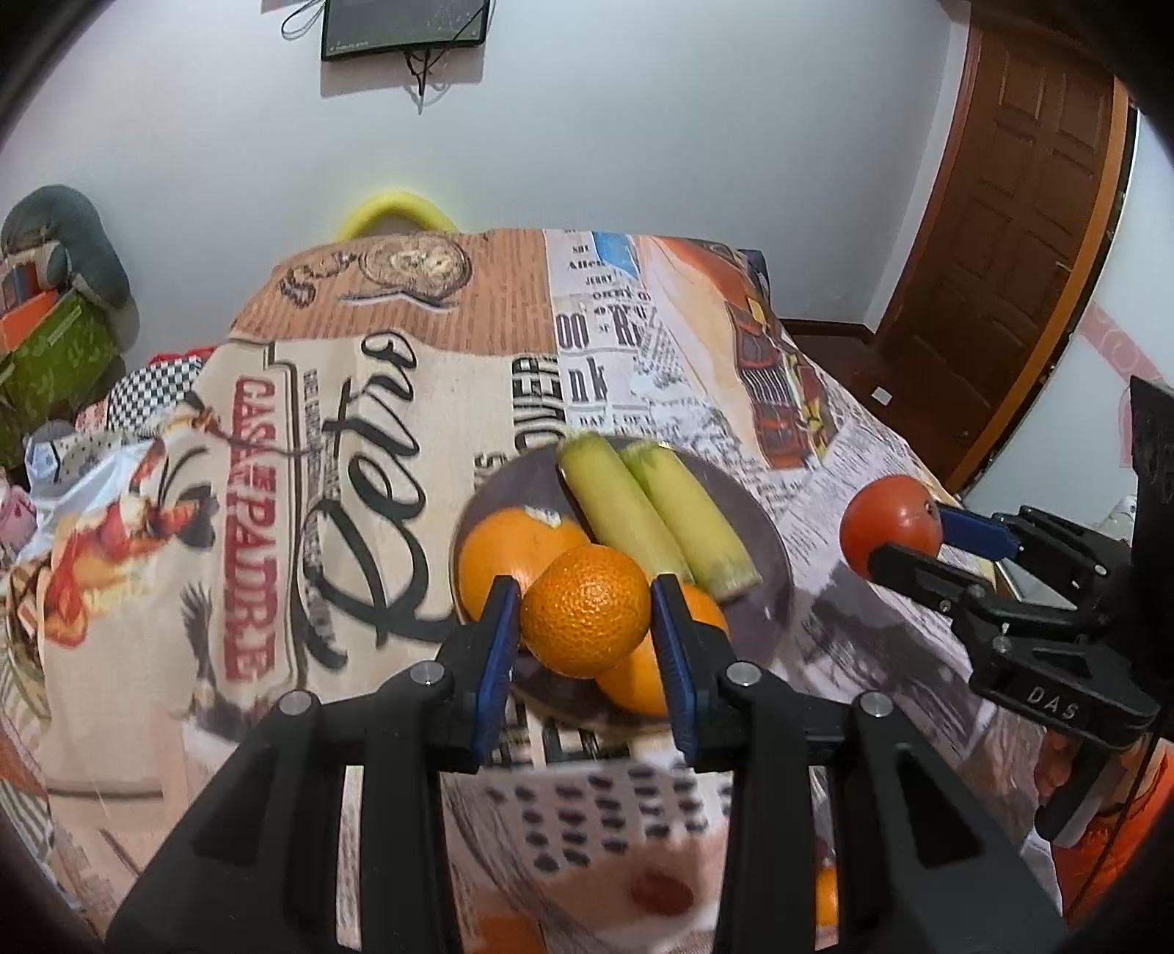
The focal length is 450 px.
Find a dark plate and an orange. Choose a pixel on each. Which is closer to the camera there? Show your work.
Dark plate: at (527, 481), depth ≈ 27.5 cm
Orange: at (588, 610), depth ≈ 10.0 cm
Depths: 10.0 < 27.5
Answer: orange
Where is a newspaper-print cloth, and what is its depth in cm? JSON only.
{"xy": [271, 551], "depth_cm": 22.5}
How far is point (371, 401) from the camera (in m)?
0.299
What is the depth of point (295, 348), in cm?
33.2
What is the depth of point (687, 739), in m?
0.070
